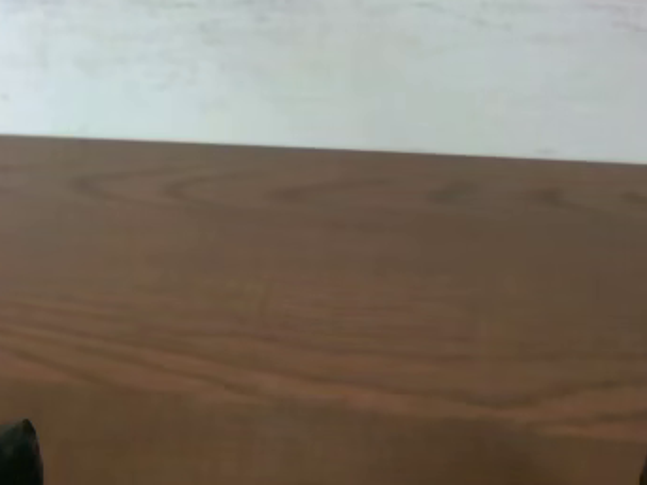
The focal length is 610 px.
Input: Give me the range from the camera to pixel (334, 284).
Output: 42.8 centimetres
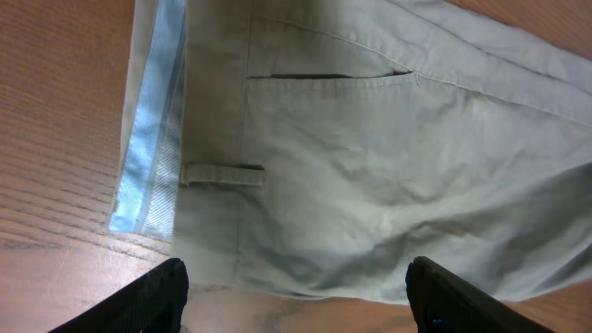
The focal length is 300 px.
Input: Give me the range from the camera to pixel (435, 65).
Output: 27.3 centimetres
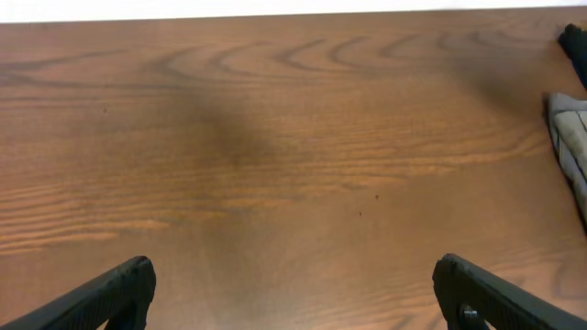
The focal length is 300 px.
Input: Give me the range from the camera to pixel (250, 168).
Output: 42.7 centimetres
